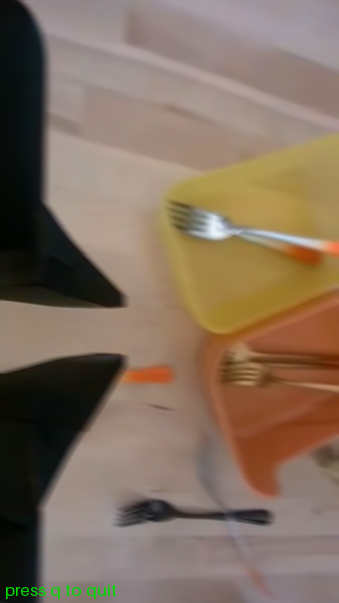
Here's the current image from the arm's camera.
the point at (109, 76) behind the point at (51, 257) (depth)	237 millimetres
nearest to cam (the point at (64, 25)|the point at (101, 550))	the point at (64, 25)
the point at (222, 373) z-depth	331 millimetres
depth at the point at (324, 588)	403 millimetres
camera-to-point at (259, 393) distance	357 millimetres
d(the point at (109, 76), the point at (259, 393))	346 millimetres
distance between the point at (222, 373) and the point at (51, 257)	292 millimetres
